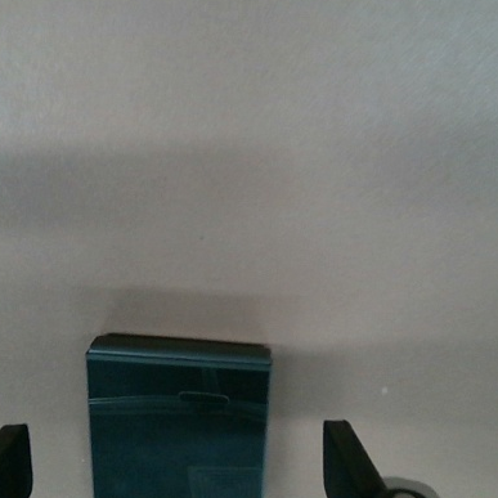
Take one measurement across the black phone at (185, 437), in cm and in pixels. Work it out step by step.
Real span ~ 7.0 cm
Opposite edges: (90, 432), (265, 443)
Span in pixels = sqrt((265 - 90)**2 + (443 - 432)**2) = 175 px
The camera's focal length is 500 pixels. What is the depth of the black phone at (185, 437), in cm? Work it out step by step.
Distance from the camera = focal length * real span / span in pixels = 500 * 7.0 / 175 = 20.0 cm
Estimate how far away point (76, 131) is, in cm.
18.6
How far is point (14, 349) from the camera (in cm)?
21.2
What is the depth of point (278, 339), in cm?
19.9
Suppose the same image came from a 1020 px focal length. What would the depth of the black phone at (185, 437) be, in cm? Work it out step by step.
Distance from the camera = focal length * real span / span in pixels = 1020 * 7.0 / 175 = 40.8 cm
